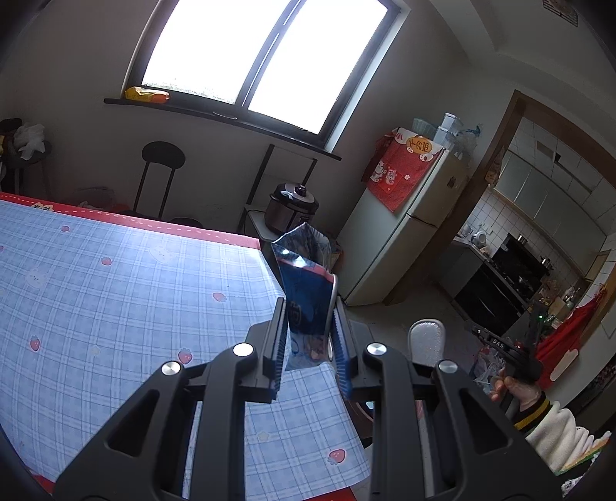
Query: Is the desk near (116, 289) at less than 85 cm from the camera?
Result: yep
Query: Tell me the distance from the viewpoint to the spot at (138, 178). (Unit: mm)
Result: Close to 1067 mm.
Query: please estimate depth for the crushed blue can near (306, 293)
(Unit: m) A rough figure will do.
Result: Estimated at 0.12 m.
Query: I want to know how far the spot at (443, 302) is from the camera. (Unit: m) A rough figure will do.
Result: 2.74 m or so.
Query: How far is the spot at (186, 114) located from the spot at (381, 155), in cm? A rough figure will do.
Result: It's about 135 cm.
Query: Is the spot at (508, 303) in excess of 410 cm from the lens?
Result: nope
